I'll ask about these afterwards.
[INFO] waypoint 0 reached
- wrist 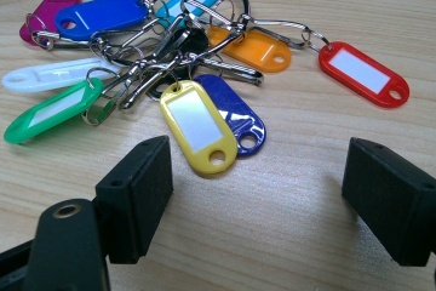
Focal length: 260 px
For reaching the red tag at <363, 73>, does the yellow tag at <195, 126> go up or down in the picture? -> up
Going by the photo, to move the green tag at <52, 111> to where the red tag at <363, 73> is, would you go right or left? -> right
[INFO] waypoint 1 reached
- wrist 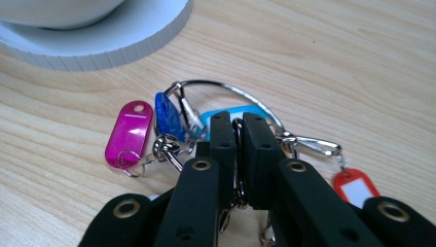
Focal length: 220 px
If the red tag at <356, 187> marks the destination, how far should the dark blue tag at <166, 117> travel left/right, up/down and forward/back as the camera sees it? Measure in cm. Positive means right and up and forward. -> [10.5, -3.9, 0.4]
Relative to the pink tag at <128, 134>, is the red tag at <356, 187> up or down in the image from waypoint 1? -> down
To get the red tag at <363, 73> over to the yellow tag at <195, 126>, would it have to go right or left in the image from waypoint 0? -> left
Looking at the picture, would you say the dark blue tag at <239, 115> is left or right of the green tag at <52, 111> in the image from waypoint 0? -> right
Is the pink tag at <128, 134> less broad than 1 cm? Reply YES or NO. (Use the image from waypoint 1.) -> NO
